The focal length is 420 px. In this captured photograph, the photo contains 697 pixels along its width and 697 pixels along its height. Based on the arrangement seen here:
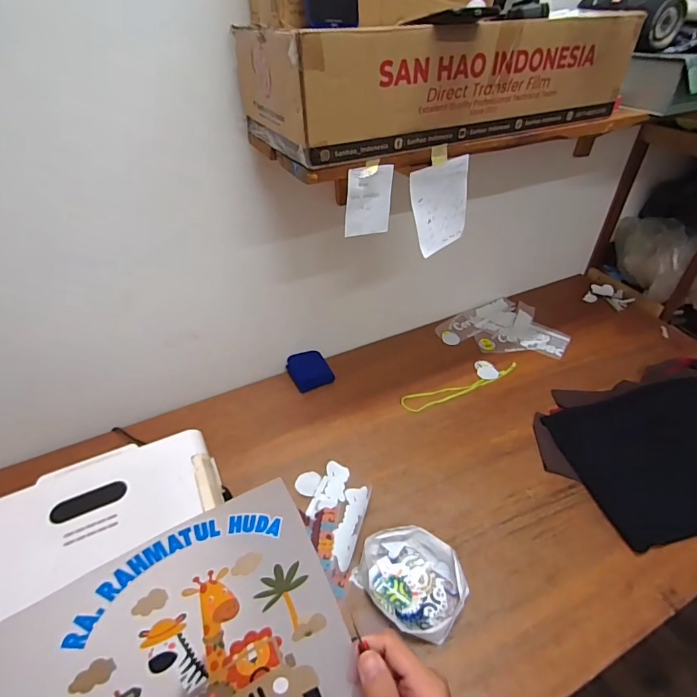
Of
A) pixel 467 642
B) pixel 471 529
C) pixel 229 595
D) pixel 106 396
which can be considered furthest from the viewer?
pixel 106 396

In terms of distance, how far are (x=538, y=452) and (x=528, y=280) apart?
725 millimetres

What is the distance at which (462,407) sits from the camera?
110.8 cm

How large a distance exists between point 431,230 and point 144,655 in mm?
682

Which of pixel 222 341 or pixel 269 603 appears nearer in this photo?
pixel 269 603

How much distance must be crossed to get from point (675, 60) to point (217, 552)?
108.4cm

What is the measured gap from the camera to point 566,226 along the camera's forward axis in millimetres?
1453

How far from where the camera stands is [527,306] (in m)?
1.453

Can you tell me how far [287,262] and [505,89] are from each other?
2.223 ft

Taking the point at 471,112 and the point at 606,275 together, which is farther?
the point at 606,275

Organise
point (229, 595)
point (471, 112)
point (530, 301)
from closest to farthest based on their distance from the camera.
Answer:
point (229, 595), point (471, 112), point (530, 301)

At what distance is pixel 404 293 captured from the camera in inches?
51.84

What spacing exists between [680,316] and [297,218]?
2.053 metres

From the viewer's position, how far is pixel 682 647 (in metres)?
1.386

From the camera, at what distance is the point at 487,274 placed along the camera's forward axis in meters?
1.424

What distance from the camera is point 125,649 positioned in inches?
10.05

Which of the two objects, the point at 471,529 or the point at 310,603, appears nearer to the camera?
the point at 310,603

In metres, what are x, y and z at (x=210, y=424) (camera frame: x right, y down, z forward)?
(-0.359, 0.198, 1.086)

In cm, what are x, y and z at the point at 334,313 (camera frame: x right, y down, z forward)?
(-4.1, -10.4, 125.0)

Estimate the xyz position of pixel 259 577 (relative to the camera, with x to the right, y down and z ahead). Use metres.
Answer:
(-0.062, 0.159, 0.289)

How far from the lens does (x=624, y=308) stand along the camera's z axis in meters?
1.483

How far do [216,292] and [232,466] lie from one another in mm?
454

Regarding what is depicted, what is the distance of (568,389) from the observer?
1171 mm
